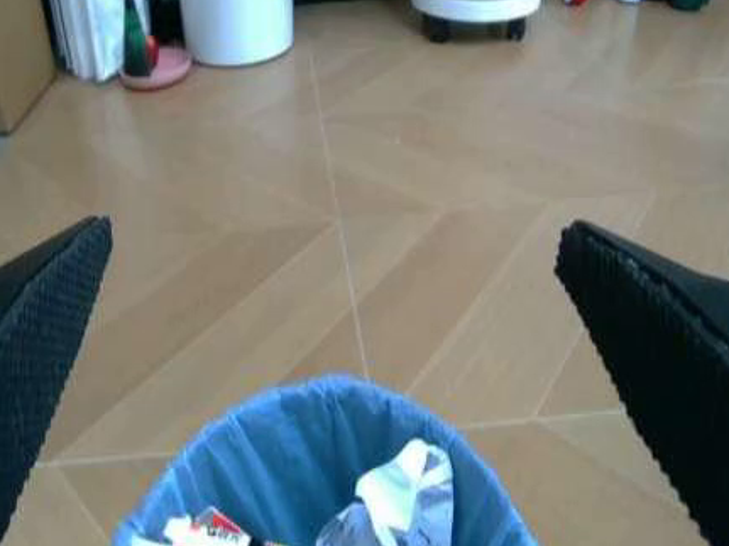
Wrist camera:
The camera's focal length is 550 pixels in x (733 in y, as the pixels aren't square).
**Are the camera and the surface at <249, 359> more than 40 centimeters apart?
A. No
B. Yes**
B. Yes

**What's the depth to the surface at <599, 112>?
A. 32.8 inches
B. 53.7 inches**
B. 53.7 inches

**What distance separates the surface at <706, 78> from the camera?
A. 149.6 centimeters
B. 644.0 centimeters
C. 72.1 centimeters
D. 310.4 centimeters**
A. 149.6 centimeters

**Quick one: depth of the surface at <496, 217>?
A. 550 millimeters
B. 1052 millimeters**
B. 1052 millimeters

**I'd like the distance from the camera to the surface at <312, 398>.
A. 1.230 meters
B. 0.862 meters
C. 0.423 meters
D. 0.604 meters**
C. 0.423 meters

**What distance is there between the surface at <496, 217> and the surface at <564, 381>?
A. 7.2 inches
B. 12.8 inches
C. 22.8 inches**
B. 12.8 inches

